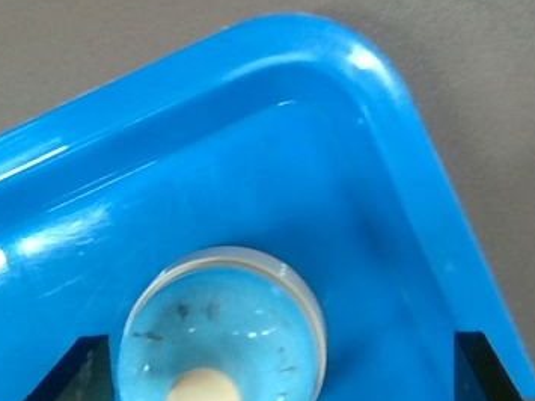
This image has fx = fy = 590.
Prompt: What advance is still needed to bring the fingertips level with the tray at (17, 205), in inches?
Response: Approx. 0.8in.

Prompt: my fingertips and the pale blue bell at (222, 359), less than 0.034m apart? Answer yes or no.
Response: Yes.

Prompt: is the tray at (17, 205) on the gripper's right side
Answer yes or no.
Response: No.

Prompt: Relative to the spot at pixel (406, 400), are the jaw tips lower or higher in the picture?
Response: Higher.

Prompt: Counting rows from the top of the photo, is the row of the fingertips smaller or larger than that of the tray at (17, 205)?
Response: Larger.

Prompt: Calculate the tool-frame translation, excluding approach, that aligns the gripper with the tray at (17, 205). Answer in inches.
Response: 3.2in to the left; 1.4in up.

